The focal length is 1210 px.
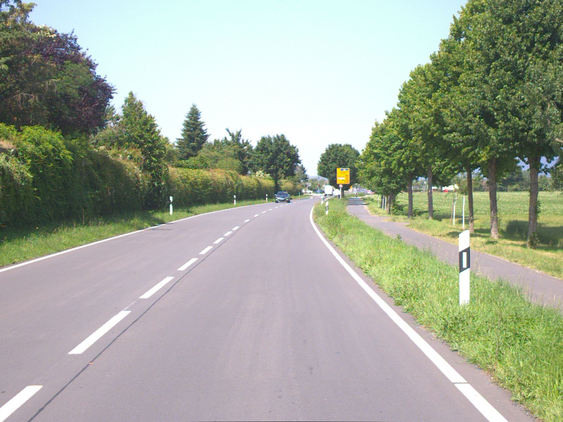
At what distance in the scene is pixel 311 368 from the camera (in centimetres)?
1045

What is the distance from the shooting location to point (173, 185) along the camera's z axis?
7395 cm

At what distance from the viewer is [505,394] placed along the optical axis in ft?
30.5

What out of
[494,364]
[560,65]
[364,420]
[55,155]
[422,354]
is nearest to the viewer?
[364,420]

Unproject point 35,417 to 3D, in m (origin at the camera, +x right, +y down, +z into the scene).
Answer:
(-1.66, 1.38, 8.11)

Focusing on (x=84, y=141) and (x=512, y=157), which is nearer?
(x=84, y=141)

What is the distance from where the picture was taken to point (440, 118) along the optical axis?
5367 centimetres

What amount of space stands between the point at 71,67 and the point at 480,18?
19125 millimetres

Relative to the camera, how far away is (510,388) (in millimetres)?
9324

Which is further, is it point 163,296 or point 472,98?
point 472,98

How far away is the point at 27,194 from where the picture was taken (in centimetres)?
3464

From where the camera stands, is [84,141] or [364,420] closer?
[364,420]

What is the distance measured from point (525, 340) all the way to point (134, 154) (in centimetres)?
5487

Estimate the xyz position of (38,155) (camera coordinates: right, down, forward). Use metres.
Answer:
(-7.32, -1.66, 36.39)

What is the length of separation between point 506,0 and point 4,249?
1079 inches

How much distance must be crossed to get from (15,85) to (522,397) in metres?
36.4

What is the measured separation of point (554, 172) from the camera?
4734cm

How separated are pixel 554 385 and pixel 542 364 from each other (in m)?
1.03

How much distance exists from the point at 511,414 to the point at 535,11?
1585 inches

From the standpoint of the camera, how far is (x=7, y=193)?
101ft

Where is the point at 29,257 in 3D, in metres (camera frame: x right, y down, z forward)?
(-5.29, 0.98, 25.32)

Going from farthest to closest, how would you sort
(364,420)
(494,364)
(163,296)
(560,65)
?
(560,65) → (163,296) → (494,364) → (364,420)

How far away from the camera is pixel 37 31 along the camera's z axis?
44328 mm
